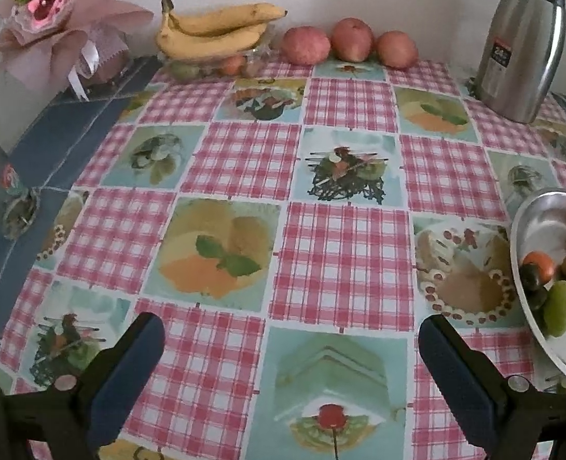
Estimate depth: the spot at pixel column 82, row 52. 0.380 m
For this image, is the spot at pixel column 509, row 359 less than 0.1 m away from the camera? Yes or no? no
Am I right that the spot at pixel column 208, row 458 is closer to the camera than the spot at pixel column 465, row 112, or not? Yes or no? yes
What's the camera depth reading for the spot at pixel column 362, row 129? 0.377 m
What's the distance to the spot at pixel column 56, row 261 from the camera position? 0.295 m
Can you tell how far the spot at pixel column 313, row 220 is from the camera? 0.306 m
